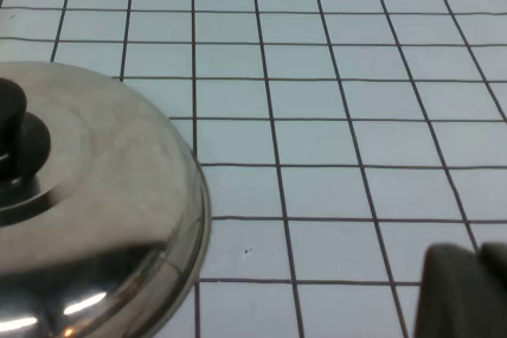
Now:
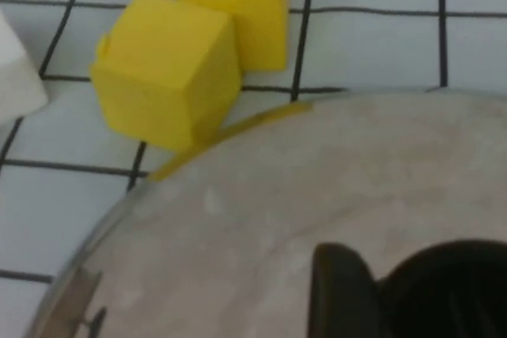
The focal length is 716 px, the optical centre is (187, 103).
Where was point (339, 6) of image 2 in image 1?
[5, 37]
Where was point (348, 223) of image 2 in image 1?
out of view
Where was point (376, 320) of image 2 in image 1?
on the gripper
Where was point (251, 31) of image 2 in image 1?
out of view
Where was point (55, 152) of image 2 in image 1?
out of view
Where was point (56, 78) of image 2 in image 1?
out of view
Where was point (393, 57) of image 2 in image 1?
[28, 59]
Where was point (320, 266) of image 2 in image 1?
on the gripper
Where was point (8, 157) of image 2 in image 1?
out of view
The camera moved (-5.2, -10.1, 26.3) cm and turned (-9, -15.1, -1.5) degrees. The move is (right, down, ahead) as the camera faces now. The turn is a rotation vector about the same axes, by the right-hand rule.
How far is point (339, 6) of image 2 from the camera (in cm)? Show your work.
In image 1: (5, 37)
Lens distortion: small
Corrected for the turn = (5, 37) rotated by (9, 15.1, 1.5) degrees = (199, -78)
Disparity in x = 199 − 339 = -140 px
Pixels from centre = 199 − 187 = 12 px
Depth = (focal length × move right − pixels from centre × move ahead) ÷ disparity = (716 × (-5.2) − 12 × 26.3) ÷ (-140) = (-3723.2 − 315.6) ÷ (-140) = -4038.8 ÷ (-140) = 28.8 cm
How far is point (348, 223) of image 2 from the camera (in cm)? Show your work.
In image 1: out of view, so can't triangulate
Estimated depth ≈ 18.1 cm
